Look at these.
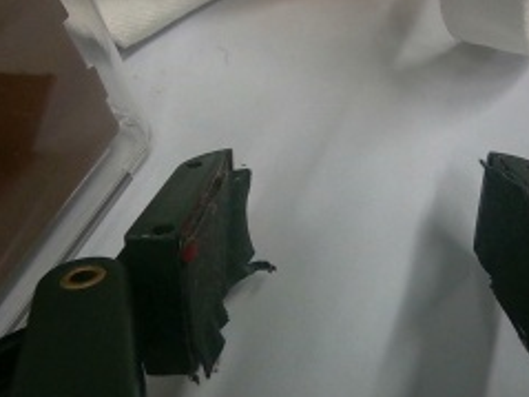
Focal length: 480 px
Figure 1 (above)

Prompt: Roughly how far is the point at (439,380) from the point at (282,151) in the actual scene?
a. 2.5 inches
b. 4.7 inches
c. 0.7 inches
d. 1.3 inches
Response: a.

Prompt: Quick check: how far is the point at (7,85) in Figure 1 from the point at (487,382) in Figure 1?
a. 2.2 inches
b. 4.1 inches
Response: b.

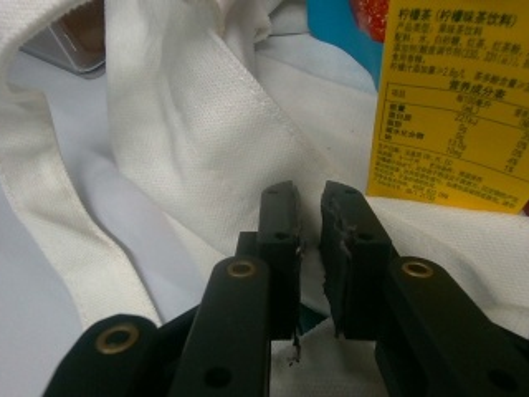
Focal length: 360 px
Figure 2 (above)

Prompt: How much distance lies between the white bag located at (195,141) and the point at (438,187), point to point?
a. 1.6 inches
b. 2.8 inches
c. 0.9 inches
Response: b.

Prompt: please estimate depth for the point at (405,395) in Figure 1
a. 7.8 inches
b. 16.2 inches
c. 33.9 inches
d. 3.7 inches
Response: d.

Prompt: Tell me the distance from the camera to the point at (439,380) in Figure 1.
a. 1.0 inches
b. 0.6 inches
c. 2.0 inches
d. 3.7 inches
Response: d.

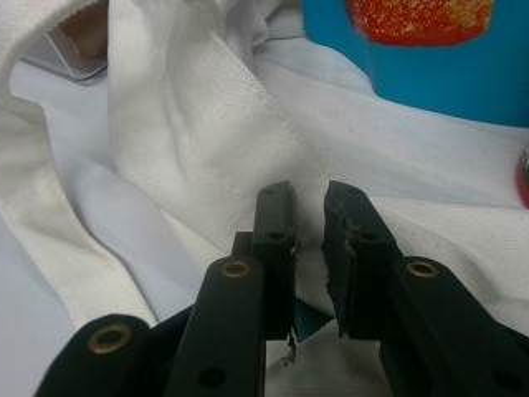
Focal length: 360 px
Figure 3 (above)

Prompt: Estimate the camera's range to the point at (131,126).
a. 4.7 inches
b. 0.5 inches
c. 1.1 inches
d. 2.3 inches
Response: a.

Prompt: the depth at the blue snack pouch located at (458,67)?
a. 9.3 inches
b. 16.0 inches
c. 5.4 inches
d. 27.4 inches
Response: c.

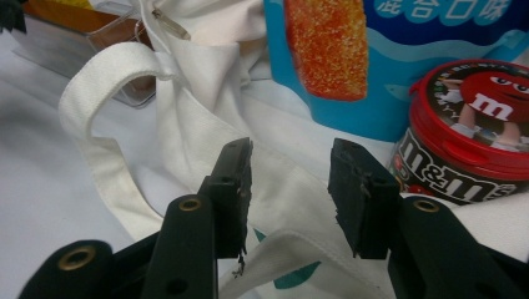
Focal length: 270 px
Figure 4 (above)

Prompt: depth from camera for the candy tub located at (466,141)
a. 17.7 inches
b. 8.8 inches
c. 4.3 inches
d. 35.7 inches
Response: c.

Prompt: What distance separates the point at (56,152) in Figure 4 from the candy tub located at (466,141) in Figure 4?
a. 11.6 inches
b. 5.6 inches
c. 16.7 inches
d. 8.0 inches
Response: a.

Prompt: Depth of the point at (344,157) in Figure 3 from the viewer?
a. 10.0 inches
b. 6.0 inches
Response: b.

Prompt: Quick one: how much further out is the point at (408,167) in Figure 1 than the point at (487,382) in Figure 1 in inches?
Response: 0.9 inches

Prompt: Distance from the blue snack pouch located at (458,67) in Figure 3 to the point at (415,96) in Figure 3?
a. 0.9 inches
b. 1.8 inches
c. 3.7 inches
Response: a.

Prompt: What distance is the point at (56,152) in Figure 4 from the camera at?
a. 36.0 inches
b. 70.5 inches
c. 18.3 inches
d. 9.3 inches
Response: d.

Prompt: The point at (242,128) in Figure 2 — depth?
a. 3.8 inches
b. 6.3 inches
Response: a.

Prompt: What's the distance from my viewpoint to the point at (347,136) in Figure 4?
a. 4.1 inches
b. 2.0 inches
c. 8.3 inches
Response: c.

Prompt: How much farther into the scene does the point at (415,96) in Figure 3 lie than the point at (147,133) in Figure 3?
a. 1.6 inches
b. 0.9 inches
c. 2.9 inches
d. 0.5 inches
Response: a.

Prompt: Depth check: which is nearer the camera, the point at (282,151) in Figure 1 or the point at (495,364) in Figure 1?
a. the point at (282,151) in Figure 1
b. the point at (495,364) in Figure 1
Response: b.

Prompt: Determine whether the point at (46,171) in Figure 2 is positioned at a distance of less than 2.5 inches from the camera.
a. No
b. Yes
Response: a.

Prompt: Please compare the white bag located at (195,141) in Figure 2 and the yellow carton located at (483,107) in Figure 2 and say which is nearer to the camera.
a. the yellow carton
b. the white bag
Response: a.

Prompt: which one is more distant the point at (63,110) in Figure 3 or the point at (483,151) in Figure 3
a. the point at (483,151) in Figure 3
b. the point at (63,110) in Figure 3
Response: b.

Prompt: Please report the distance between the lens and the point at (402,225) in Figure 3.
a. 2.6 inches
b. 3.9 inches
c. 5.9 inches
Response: b.

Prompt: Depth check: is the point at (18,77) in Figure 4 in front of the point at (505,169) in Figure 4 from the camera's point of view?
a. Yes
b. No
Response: b.

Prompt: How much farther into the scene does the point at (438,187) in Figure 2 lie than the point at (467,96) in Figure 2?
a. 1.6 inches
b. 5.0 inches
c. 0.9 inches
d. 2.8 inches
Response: c.

